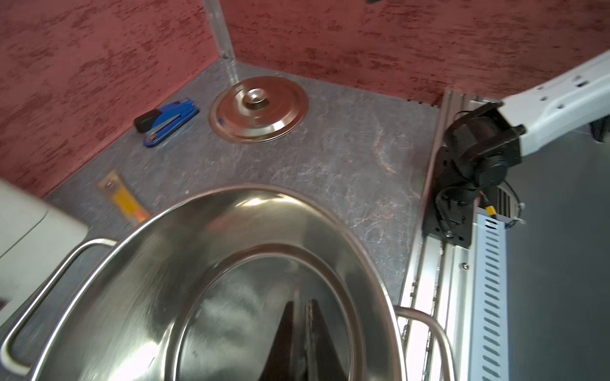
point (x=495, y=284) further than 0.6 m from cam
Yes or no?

no

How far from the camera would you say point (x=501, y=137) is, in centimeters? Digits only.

26.0

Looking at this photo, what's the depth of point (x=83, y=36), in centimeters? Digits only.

45.8

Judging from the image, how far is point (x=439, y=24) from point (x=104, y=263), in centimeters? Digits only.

69.8

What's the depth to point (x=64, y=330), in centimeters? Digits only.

16.8

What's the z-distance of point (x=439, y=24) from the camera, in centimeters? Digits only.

48.0

